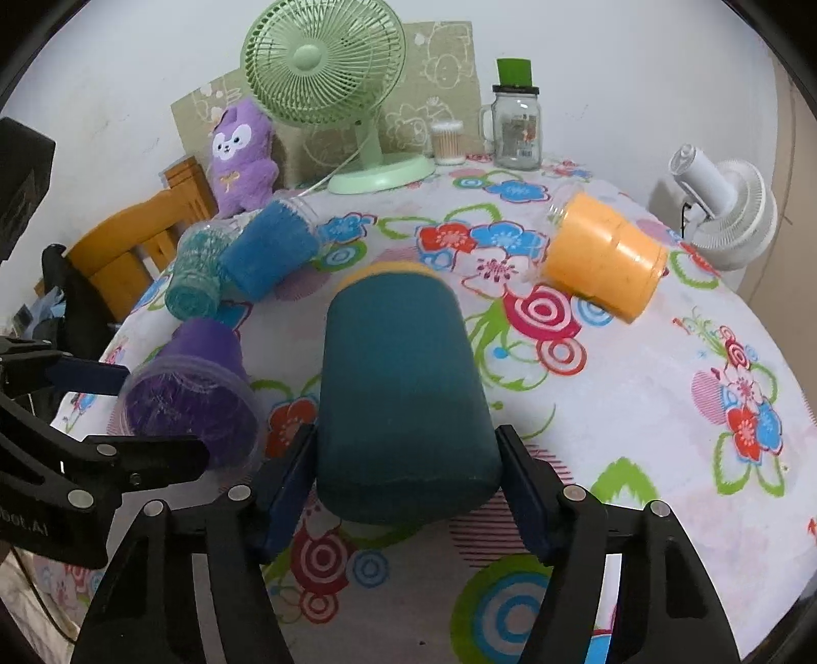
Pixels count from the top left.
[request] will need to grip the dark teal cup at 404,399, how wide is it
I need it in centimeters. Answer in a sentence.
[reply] The breadth of the dark teal cup at 404,399 is about 6 cm.
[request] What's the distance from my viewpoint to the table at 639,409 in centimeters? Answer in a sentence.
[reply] The table at 639,409 lies at roughly 13 cm from the camera.
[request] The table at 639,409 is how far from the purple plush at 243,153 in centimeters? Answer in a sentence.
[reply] In the real scene, the purple plush at 243,153 and the table at 639,409 are separated by 60 cm, point to point.
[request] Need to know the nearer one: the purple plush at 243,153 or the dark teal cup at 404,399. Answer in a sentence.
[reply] Of the purple plush at 243,153 and the dark teal cup at 404,399, the shallower in depth is the dark teal cup.
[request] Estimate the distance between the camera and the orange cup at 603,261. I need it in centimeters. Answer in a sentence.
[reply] The distance from the camera to the orange cup at 603,261 is 15 cm.
